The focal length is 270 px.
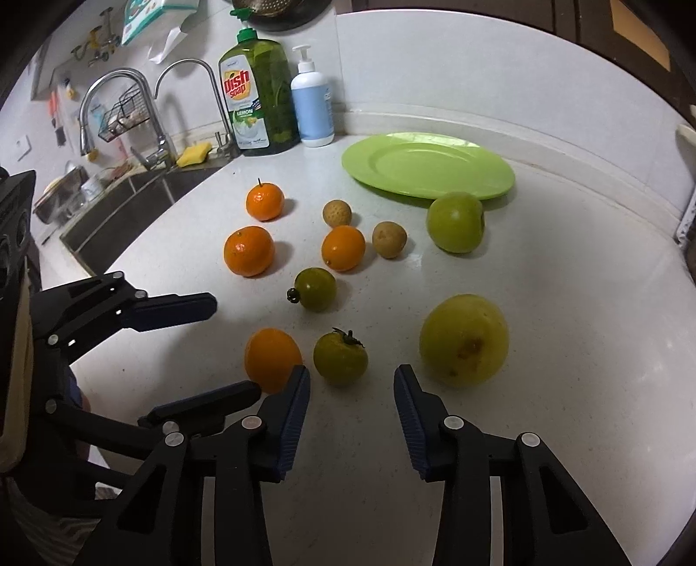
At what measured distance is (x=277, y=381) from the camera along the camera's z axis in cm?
13.3

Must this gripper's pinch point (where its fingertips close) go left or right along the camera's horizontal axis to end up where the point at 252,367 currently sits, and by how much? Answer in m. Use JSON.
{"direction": "left", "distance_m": 0.055}

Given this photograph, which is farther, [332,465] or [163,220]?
[163,220]

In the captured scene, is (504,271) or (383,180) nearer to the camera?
(504,271)

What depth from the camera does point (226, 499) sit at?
0.146 ft

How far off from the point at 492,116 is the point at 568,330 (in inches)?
14.21

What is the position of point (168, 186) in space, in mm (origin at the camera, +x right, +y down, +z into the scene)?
(-517, -316, 575)

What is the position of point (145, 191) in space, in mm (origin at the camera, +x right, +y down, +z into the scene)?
(-555, -290, 517)

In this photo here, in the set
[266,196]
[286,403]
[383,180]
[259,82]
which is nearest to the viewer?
[286,403]

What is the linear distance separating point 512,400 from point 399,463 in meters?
0.07

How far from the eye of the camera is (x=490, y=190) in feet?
0.79

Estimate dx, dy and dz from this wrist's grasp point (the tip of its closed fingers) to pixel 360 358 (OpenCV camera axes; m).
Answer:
(0.003, -0.006, 0.005)

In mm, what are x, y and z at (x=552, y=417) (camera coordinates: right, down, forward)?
(120, 71, 116)

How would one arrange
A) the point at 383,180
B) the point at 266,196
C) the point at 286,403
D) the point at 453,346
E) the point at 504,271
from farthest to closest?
the point at 383,180, the point at 266,196, the point at 504,271, the point at 453,346, the point at 286,403

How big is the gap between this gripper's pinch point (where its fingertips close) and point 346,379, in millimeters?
8

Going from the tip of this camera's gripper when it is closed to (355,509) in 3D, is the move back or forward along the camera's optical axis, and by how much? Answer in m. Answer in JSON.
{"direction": "back", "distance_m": 0.026}

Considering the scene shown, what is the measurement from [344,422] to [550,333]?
0.15 m

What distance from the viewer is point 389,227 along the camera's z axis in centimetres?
19.3

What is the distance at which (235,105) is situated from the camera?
0.33 meters

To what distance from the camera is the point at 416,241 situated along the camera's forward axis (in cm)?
21.9

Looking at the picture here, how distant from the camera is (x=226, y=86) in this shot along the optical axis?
0.30 metres

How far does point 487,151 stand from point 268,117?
13.52 inches

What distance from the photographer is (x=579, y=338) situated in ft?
0.47

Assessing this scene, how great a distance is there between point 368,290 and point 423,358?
0.07m

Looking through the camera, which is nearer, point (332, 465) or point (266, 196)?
point (332, 465)

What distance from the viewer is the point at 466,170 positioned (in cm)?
29.7

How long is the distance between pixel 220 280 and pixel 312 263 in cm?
8.2
